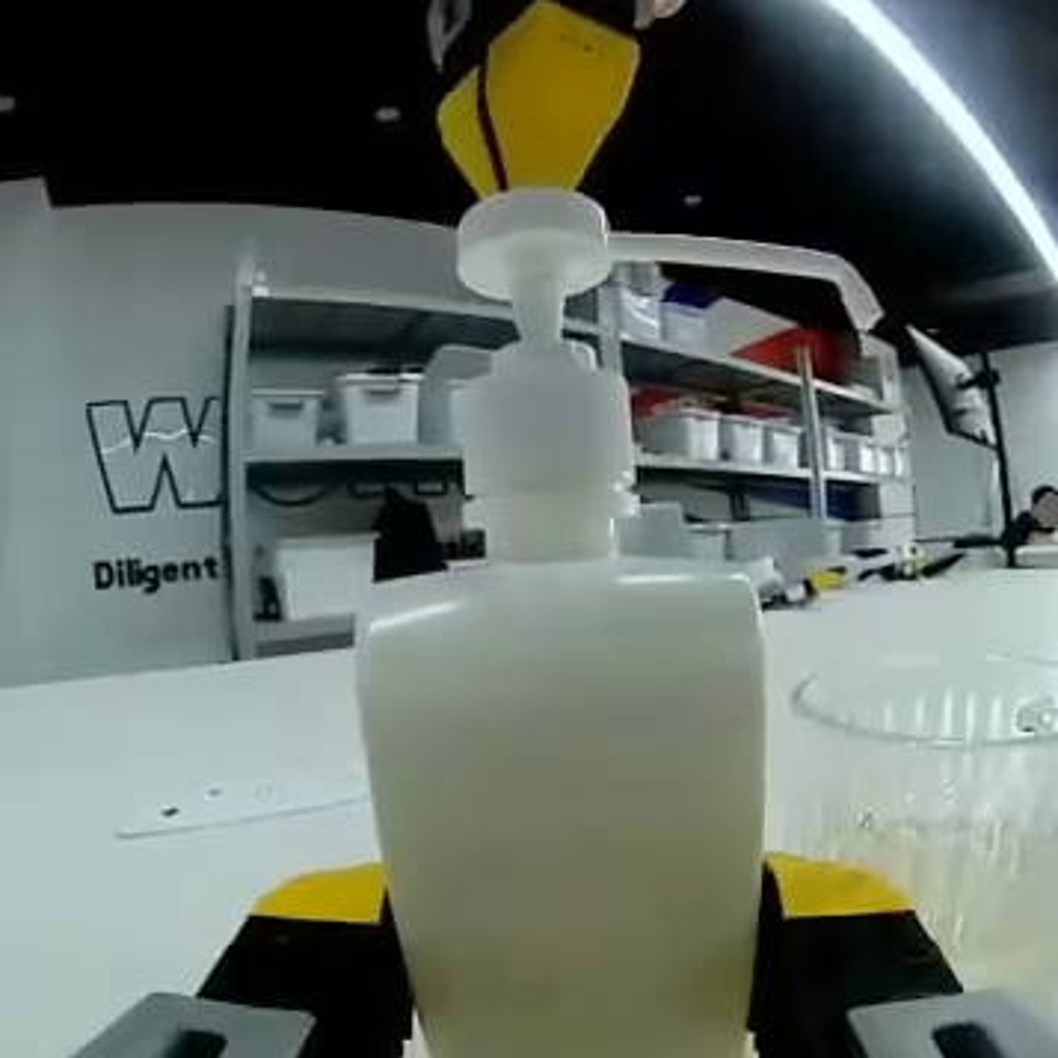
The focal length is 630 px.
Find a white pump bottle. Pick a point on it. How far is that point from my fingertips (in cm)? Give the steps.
Where the fingertips would meet: at (563, 832), depth ≈ 12.4 cm
White pump bottle: at (564, 694), depth ≈ 8.0 cm
Forward = object depth − fingertip depth = 8.0 − 12.4 = -4.4 cm
Right of the fingertips ≈ 0.1 cm
Down from the fingertips ≈ -3.7 cm
Total distance = √(forward² + right² + down²) = √((-4.4)² + 0.1² + (-3.7)²) = 5.7 cm
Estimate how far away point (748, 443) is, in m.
3.065
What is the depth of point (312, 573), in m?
1.953
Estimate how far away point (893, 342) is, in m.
4.348
